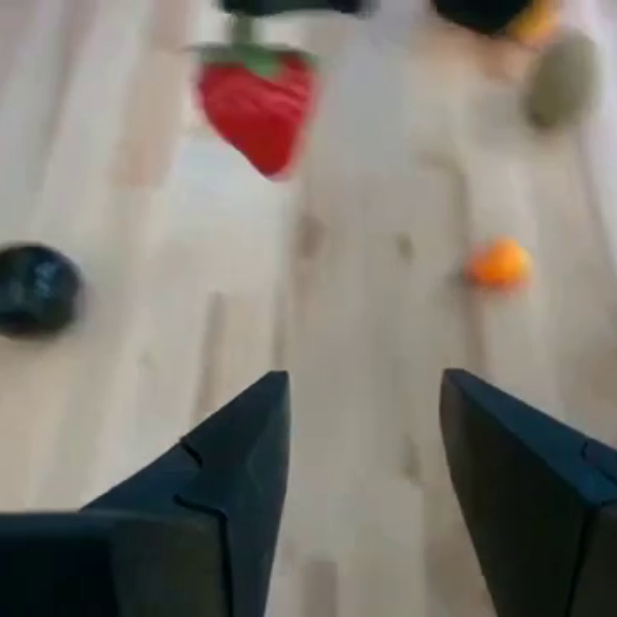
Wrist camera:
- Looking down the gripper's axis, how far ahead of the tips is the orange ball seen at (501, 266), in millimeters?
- Around 245 mm forward.
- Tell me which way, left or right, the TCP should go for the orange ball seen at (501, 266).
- Confirmed: right.
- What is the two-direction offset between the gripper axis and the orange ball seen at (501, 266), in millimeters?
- Move the gripper 101 mm right and 45 mm down.
